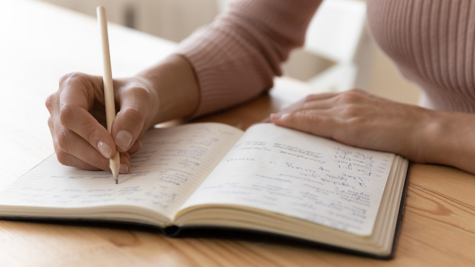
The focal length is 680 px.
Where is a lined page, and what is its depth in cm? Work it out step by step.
Position in the image: (299, 178)
Opposite edges: (215, 169), (383, 188)
Size in pixels = √((383 - 215)² + (188 - 169)²) = 169 px
Physical size ≈ 14.3 cm
Depth = focal length × physical size / size in pixels = 680 × 14.3 / 169 = 57.5 cm
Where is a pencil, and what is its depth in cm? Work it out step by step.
Position in the image: (108, 87)
Opposite edges: (101, 7), (117, 182)
Size in pixels = √((117 - 101)² + (182 - 7)²) = 176 px
Physical size ≈ 16.1 cm
Depth = focal length × physical size / size in pixels = 680 × 16.1 / 176 = 62.2 cm
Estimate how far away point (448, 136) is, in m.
0.65
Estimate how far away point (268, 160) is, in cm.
60.5
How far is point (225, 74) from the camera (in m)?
0.81
